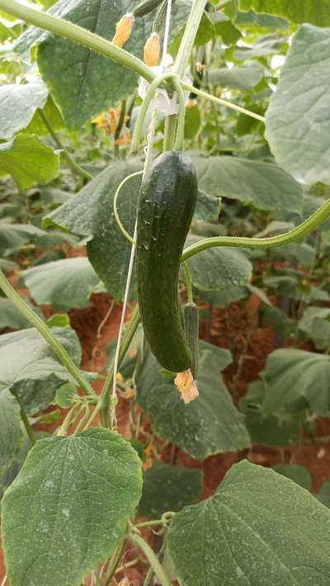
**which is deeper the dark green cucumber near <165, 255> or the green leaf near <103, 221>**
the green leaf

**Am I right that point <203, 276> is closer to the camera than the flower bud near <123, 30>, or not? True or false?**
false

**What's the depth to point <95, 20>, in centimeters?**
about 77.8cm

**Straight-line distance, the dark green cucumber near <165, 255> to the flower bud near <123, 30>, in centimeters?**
about 18.6cm

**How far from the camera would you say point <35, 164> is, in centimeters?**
about 83.8cm

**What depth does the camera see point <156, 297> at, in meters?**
about 0.610m

